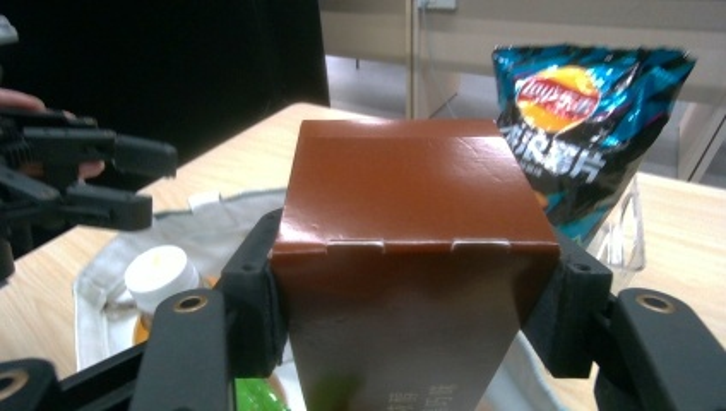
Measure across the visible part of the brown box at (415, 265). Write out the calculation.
Real size ≈ 5.4 cm
Opposite edges: (273, 265), (553, 265)
Size in the image = 553 − 273 = 280 px
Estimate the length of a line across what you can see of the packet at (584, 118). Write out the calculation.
Real size ≈ 15.3 cm
Opposite edges: (494, 61), (643, 155)
Size in the image = √((643 − 494)² + (155 − 61)²) = 176 px
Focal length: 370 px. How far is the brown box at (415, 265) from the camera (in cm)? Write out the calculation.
Depth = focal length × real size / size in the image = 370 × 5.4 / 280 = 7.1 cm
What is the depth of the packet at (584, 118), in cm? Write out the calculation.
Depth = focal length × real size / size in the image = 370 × 15.3 / 176 = 32.2 cm
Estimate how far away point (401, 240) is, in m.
0.069
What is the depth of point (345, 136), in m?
0.100
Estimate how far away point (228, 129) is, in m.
1.500
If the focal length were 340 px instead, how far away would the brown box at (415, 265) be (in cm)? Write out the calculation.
Depth = focal length × real size / size in the image = 340 × 5.4 / 280 = 6.6 cm
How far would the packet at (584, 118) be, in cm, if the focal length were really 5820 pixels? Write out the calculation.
Depth = focal length × real size / size in the image = 5820 × 15.3 / 176 = 505.9 cm
